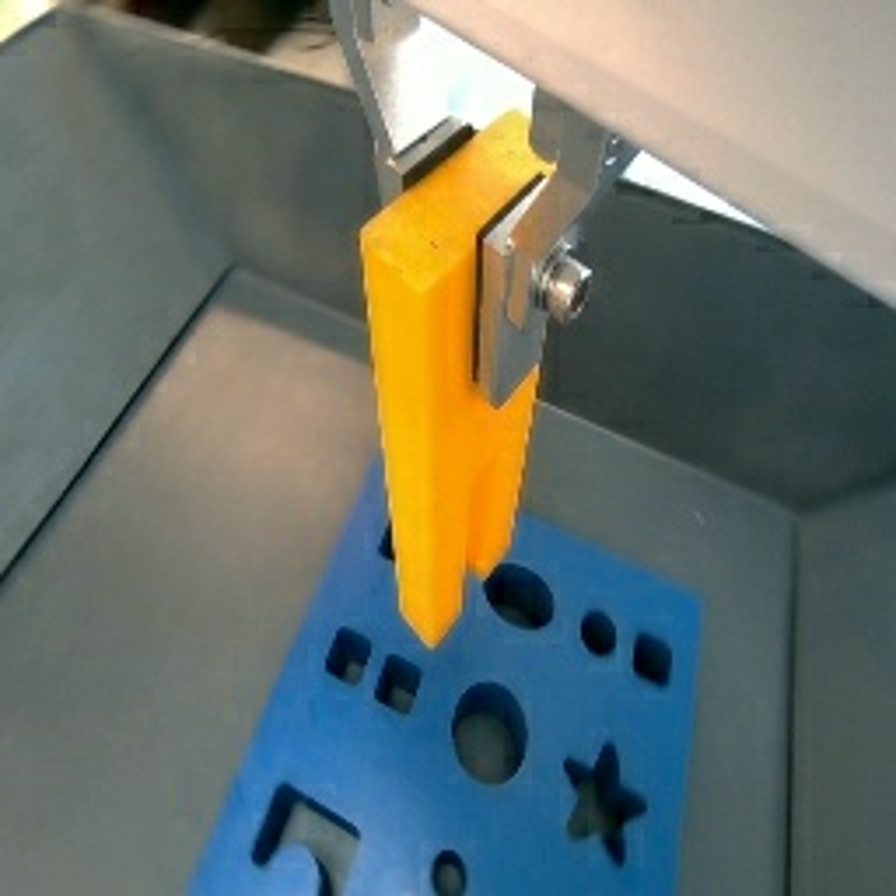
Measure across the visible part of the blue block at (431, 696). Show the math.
True size ≈ 23.7 cm
Edges: (280, 681), (691, 722)
Size in pixels = √((691 − 280)² + (722 − 681)²) = 413 px
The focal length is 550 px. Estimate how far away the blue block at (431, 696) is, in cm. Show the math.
Depth = focal length × true size / size in pixels = 550 × 23.7 / 413 = 31.6 cm
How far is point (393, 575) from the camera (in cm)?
34.7
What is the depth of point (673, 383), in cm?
42.0
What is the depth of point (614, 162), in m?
0.097
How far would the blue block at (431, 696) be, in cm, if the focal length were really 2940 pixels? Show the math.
Depth = focal length × true size / size in pixels = 2940 × 23.7 / 413 = 168.7 cm
